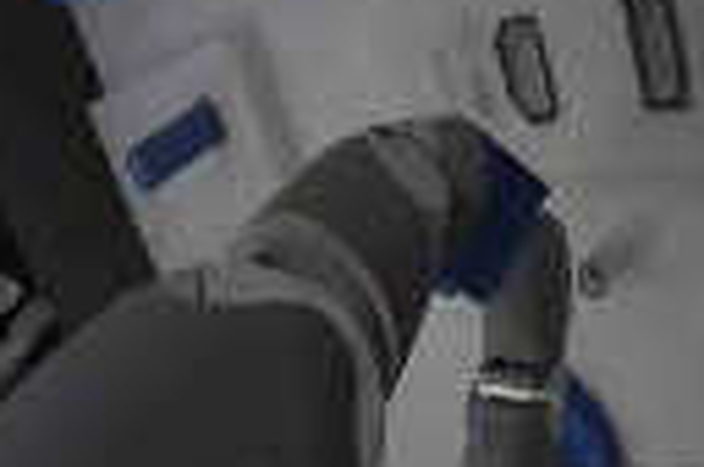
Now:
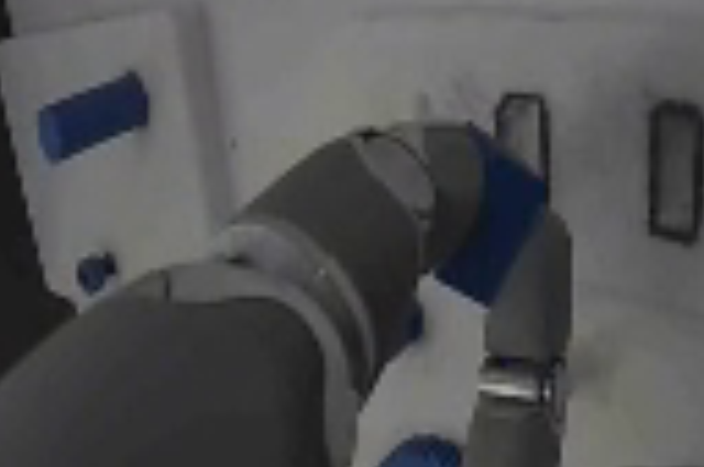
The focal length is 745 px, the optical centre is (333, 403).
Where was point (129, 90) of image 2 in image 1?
[203, 114]
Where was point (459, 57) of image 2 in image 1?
[458, 3]
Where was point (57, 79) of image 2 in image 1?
[141, 122]
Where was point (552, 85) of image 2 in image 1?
[537, 2]
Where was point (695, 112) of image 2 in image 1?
out of view
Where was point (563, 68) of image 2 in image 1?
out of view
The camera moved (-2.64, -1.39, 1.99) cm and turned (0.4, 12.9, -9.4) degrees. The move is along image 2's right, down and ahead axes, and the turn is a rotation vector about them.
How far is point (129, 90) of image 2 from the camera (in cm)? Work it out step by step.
In image 1: (203, 114)
Lens distortion: too large to triangulate
Depth: about 24.5 cm
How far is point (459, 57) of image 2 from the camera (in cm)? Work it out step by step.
In image 1: (458, 3)
Lens distortion: too large to triangulate
Depth: about 17.0 cm
